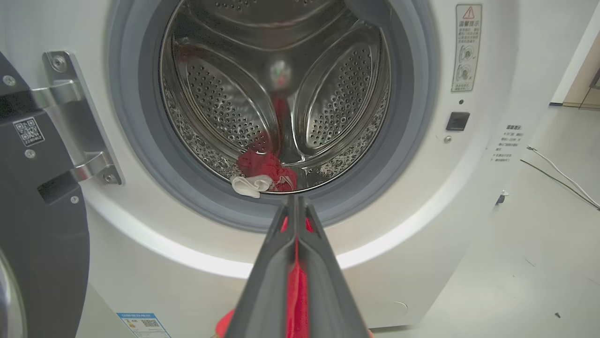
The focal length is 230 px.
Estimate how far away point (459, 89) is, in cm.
21.1
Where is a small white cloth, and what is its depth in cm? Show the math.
Pixel: (249, 186)
Edges: (233, 188), (270, 185)
Size in the image = √((270 - 233)² + (188 - 185)²) = 37 px
Real size ≈ 5.2 cm
Depth = focal length × real size / size in the image = 230 × 5.2 / 37 = 32.3 cm
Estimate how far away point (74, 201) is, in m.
0.19
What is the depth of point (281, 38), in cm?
46.0
